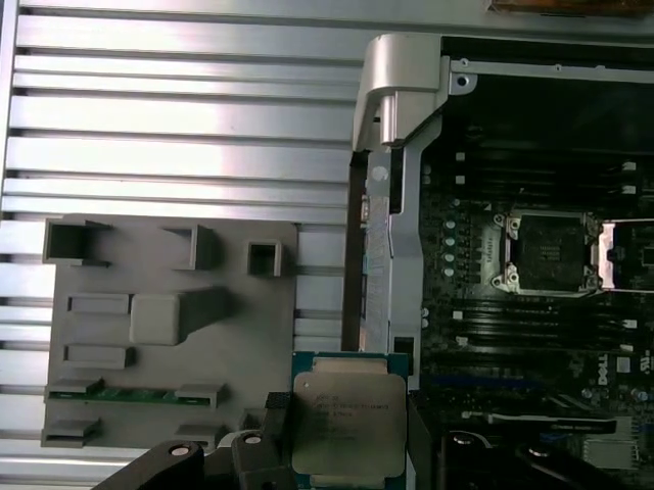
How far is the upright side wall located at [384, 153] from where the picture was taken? The range from the camera to the upright side wall located at [384, 153] is 0.226 meters.
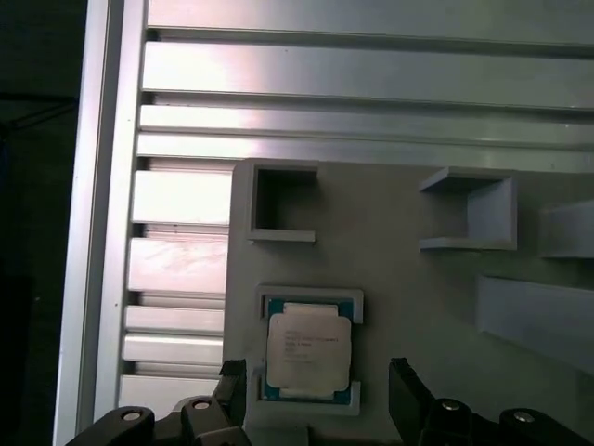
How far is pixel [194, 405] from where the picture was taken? The range from the camera to pixel [194, 405] is 0.104 meters.
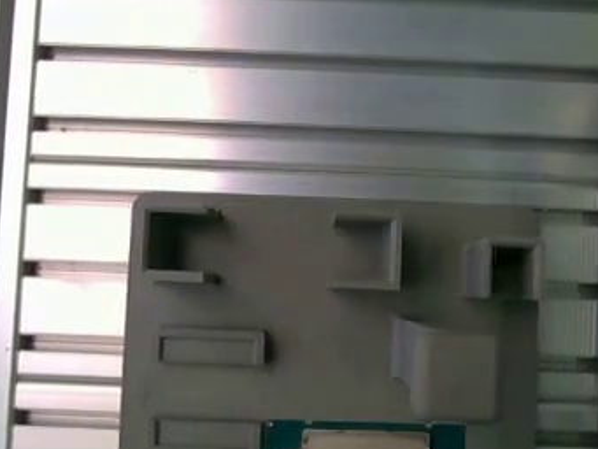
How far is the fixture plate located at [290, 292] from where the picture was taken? The range from the camera to the fixture plate located at [290, 292] is 0.370 meters.
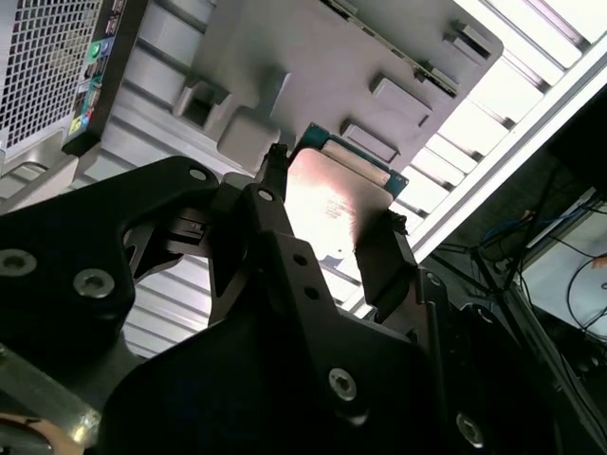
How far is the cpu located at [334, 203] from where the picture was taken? The range from the camera to the cpu located at [334, 203] is 0.145 meters.
